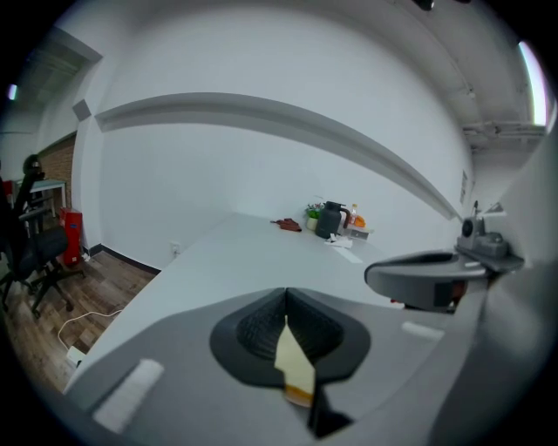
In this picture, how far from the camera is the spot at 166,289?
Approximately 18.5 cm
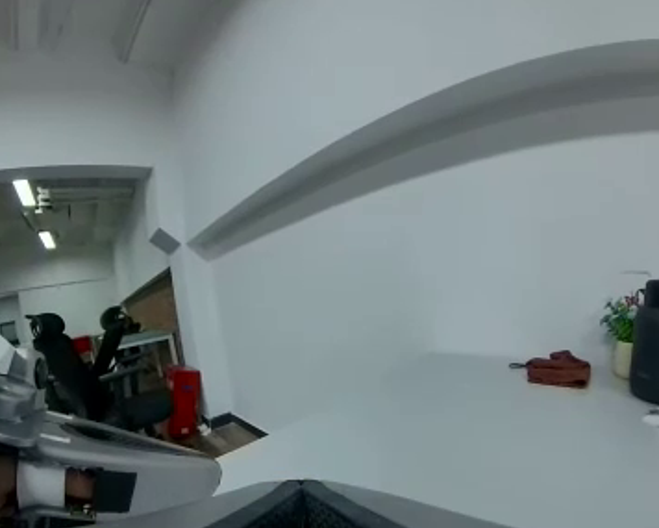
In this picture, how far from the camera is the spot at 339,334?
Approximately 112.7 cm
